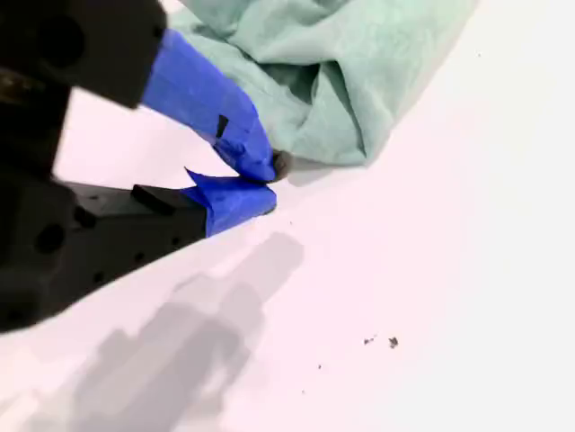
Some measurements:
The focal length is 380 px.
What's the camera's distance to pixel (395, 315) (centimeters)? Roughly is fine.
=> 14
